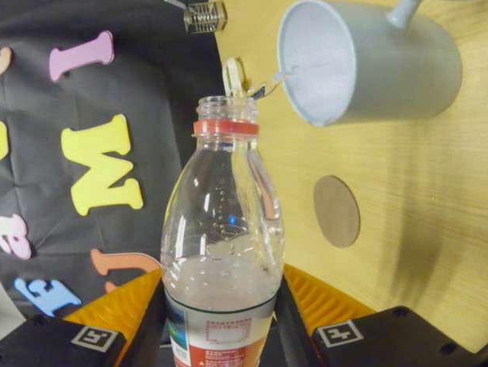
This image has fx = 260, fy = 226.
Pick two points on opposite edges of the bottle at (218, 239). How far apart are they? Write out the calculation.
Real size ~ 5.4 cm
Edges: (162, 239), (284, 239)
Size in pixels = 284 - 162 = 122 px
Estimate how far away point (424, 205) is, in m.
0.163
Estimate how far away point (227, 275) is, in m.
0.098
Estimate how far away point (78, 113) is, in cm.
79.6
